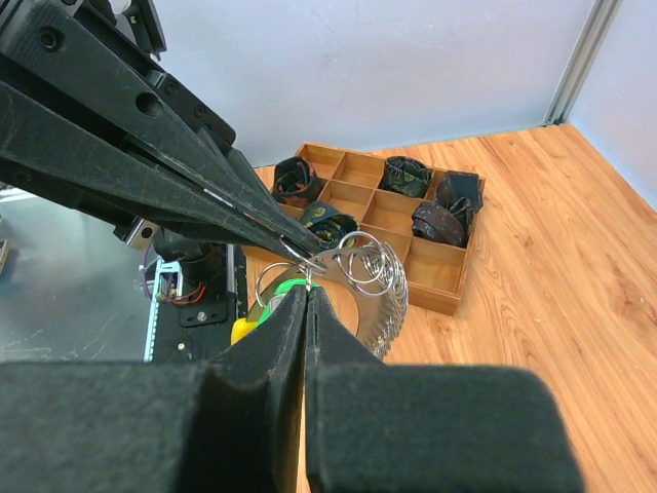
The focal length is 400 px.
Q: how far away is the spot at (x=20, y=267) from the camera in this shot
A rough figure will do. Write numbers in words.
A: sixty-seven centimetres
Q: What depth does the camera see the spot at (x=509, y=202) at? A rough figure will do. Write numbers in words.
A: seventy-one centimetres
Q: What's the range from the camera to the spot at (x=486, y=126)? A rough figure will do. Write numbers in words.
A: ninety centimetres
Q: What's the distance to the spot at (x=286, y=247) from the camera position? A rough figure will do. Write numbers in words.
A: sixteen centimetres
Q: Who's farther from the camera here, the spot at (x=368, y=105) or the spot at (x=32, y=317)?
A: the spot at (x=368, y=105)
Q: From the camera, how far is the spot at (x=376, y=158)? A rough figure will do. Write numbers in words.
A: seventy-four centimetres
